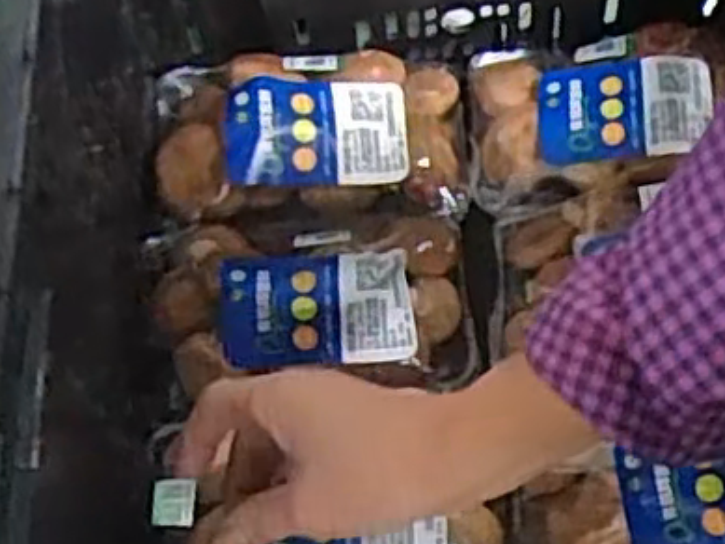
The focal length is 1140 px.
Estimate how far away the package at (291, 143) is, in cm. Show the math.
Edge pixels: (153, 158), (462, 143)
Actual span: about 17.9 cm
Span in pixels = sqrt((462 - 153)^2 + (158 - 143)^2) = 309 px
Depth = focal length * actual span / span in pixels = 1140 * 17.9 / 309 = 66.0 cm
